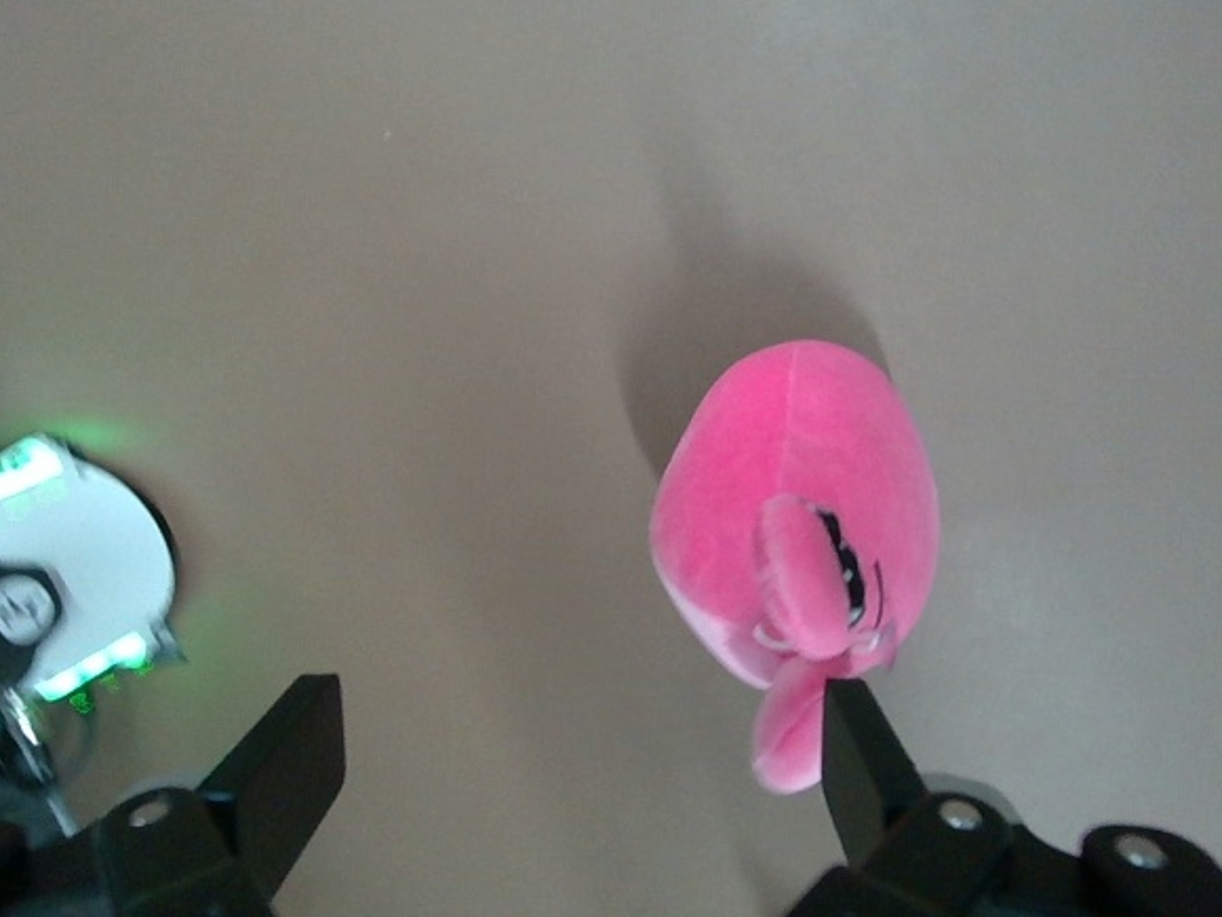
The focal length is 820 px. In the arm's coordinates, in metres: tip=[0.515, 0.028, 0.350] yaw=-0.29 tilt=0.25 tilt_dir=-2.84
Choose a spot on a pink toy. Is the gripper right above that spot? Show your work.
Pink toy: pixel (795, 511)
Going straight down, the gripper lands at: (715, 446)
Offset right in the image ≈ 0.038 m
Offset up in the image ≈ -0.006 m
Image right, in the arm's axes = (cos(yaw), sin(yaw)) = (cos(-0.29), sin(-0.29)) = (0.958, -0.286)
Image up, in the arm's axes = (-sin(yaw), cos(yaw)) = (0.286, 0.958)
Move = offset right * image right + offset up * image up = 0.038 * (0.958, -0.286) + (-0.006) * (0.286, 0.958) = (0.035, -0.017) m
Target = tip + move = (0.515, 0.028) + (0.035, -0.017) = (0.550, 0.011) m
Distance to move = sqrt(0.035^2 + (-0.017)^2) = 0.039 m
Lined up (within 0.02 m)? 0.039 >= 0.02, so no
